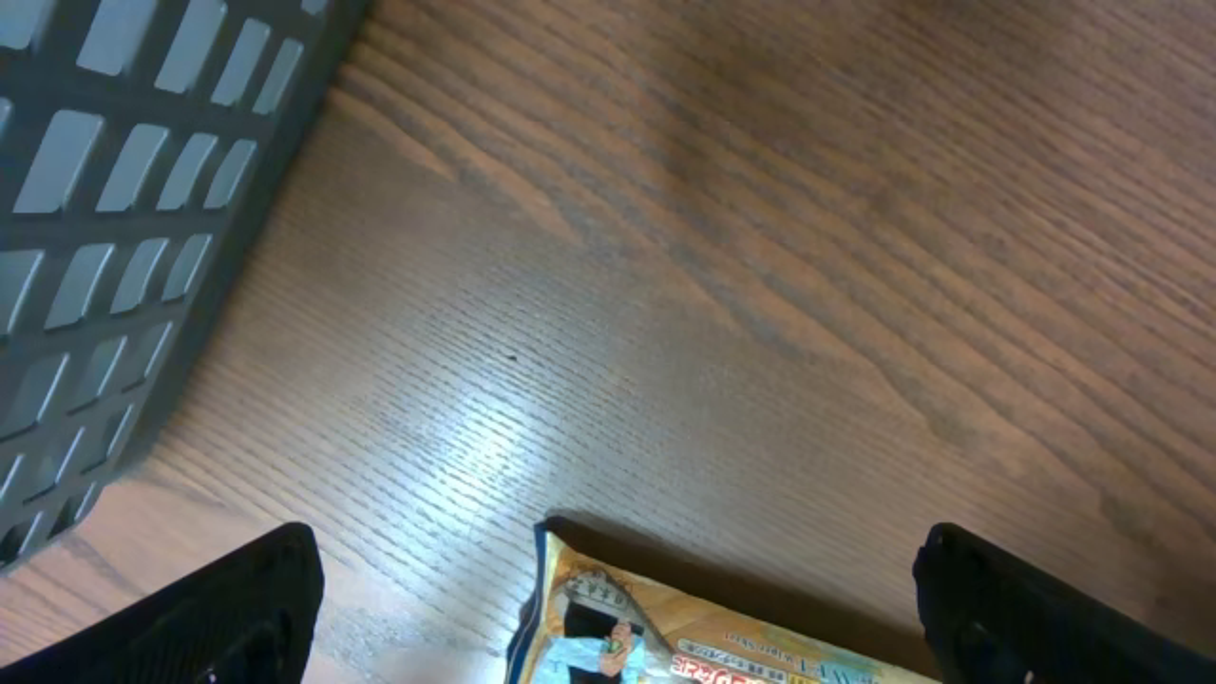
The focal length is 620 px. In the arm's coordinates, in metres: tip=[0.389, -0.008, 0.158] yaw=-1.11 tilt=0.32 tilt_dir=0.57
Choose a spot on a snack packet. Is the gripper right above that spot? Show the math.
Snack packet: at (614, 627)
Going straight down, the gripper lands at: (624, 369)
Gap right in the image ≈ -0.002 m
Gap up in the image ≈ -0.097 m
Image right, in the arm's axes = (cos(yaw), sin(yaw)) = (cos(-1.11), sin(-1.11)) = (0.445, -0.896)
Image up, in the arm's axes = (-sin(yaw), cos(yaw)) = (0.896, 0.445)
Move = gap right × image right + gap up × image up = -0.002 × (0.445, -0.896) + (-0.097) × (0.896, 0.445) = (-0.088, -0.041) m
New position = tip + move = (0.389, -0.008) + (-0.088, -0.041) = (0.301, -0.049) m
Distance to move = √((-0.088)² + (-0.041)²) = 0.097 m
Lined up (within 0.02 m)? 0.097 ≥ 0.02, so no
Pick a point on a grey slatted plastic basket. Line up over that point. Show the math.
Grey slatted plastic basket: at (162, 92)
Going straight down, the gripper lands at: (624, 369)
Gap right in the image ≈ -0.116 m
Gap up in the image ≈ 0.088 m
Image right, in the arm's axes = (cos(yaw), sin(yaw)) = (cos(-1.11), sin(-1.11)) = (0.445, -0.896)
Image up, in the arm's axes = (-sin(yaw), cos(yaw)) = (0.896, 0.445)
Move = gap right × image right + gap up × image up = -0.116 × (0.445, -0.896) + 0.088 × (0.896, 0.445) = (0.027, 0.143) m
New position = tip + move = (0.389, -0.008) + (0.027, 0.143) = (0.416, 0.135) m
Distance to move = √(0.027² + 0.143²) = 0.146 m
Lined up before moving (within 0.02 m)? 0.146 ≥ 0.02, so no
